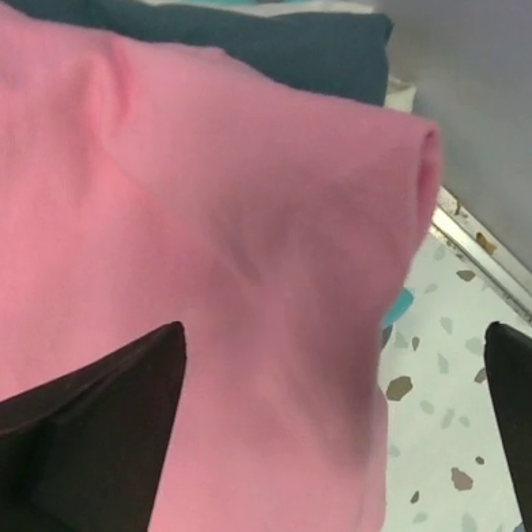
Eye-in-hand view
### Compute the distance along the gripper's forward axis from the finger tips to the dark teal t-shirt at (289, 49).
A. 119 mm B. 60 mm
A.

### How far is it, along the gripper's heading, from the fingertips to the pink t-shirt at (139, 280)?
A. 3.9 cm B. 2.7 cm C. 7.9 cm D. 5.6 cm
A.

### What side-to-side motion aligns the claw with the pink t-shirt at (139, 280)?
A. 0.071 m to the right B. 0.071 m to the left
B.

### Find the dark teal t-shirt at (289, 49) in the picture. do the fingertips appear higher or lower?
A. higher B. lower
B.

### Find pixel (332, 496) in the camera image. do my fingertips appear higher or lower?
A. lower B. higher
B.

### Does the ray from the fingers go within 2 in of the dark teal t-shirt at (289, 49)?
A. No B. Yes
B.

